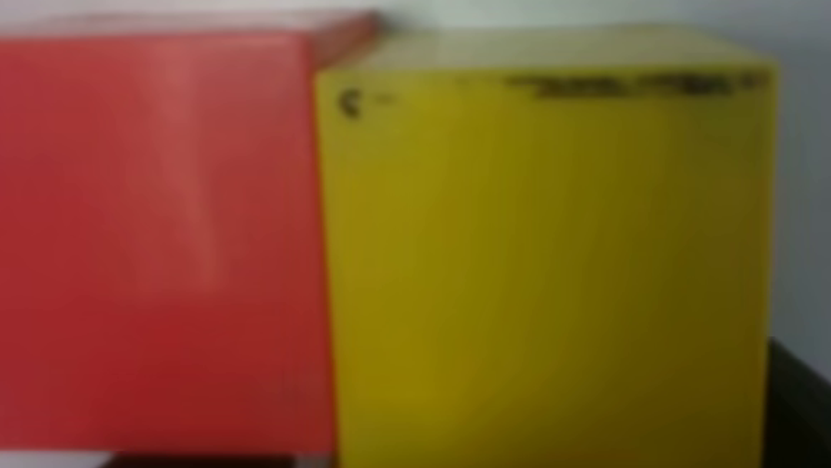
- Seen from my wrist camera, is the yellow block at [548, 196] above or below my line, and how far in meters? Roughly is fine.
- Up by 0.04 m
- Seen from my wrist camera, is the red block at [163, 306] above or below my line, and how far in meters? Roughly is fine.
- Up by 0.03 m
- Relative to my fingertips, how far to the side is the red block at [163, 306] in meters? Roughly is fine.
- Left by 0.03 m
- Work out how far the red block at [163, 306] is from the camera's viewpoint. Give it in meters. Roughly is fine.
- Approximately 0.08 m
